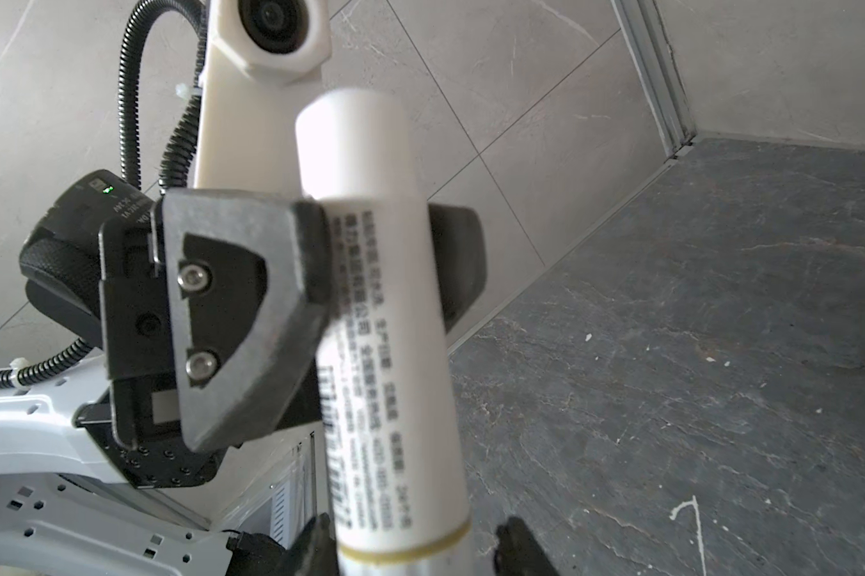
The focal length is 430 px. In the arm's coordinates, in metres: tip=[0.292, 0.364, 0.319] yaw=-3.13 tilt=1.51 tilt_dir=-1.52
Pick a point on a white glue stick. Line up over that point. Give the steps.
White glue stick: at (401, 511)
Going straight down, the gripper lands at: (410, 535)
Error right in the image: about 0.014 m (measured in the arm's xy plane; from this camera angle, the point appears left of the landing spot)
Error up in the image: about -0.012 m (measured in the arm's xy plane; from this camera angle, the point appears above the landing spot)
Image right, in the arm's axes = (cos(yaw), sin(yaw)) = (cos(-3.13), sin(-3.13)) = (-1.000, -0.012)
Image up, in the arm's axes = (-sin(yaw), cos(yaw)) = (0.012, -1.000)
Move = error right * image right + error up * image up = 0.014 * (-1.000, -0.012) + (-0.012) * (0.012, -1.000) = (-0.014, 0.012) m
New position = tip + move = (0.292, 0.364) + (-0.014, 0.012) = (0.278, 0.376) m
Distance to move = sqrt((-0.014)^2 + 0.012^2) = 0.018 m
Lined up before moving (within 0.02 m)? 0.018 < 0.02, so yes
